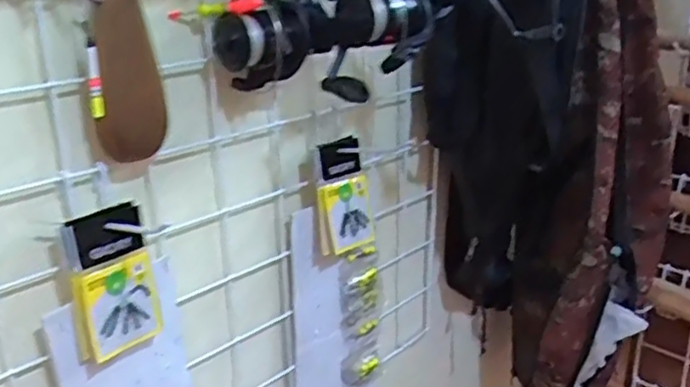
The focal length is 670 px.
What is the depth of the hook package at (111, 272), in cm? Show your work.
Edges: (101, 209), (124, 351)
Actual size: about 9.5 cm
Size in pixels = sqrt((124 - 101)^2 + (351 - 209)^2) = 144 px
Distance = focal length * actual size / size in pixels = 670 * 9.5 / 144 = 44.2 cm
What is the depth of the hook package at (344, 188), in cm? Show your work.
Edges: (337, 140), (348, 251)
Actual size: about 9.8 cm
Size in pixels = sqrt((348 - 337)^2 + (251 - 140)^2) = 112 px
Distance = focal length * actual size / size in pixels = 670 * 9.8 / 112 = 58.6 cm
